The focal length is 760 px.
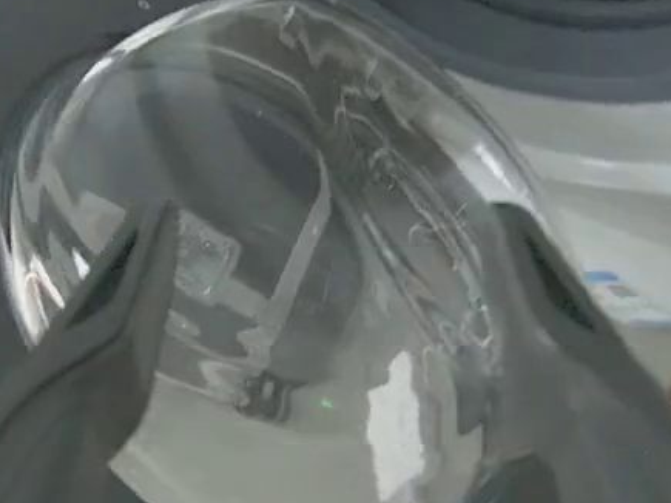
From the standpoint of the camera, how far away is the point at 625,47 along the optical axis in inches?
18.52

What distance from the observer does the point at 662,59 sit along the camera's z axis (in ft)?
1.471

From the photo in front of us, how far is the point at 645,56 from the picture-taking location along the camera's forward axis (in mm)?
459

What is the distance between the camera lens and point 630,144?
1.729 feet

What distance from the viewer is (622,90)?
1.579 ft

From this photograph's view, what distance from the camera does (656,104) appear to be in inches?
18.91
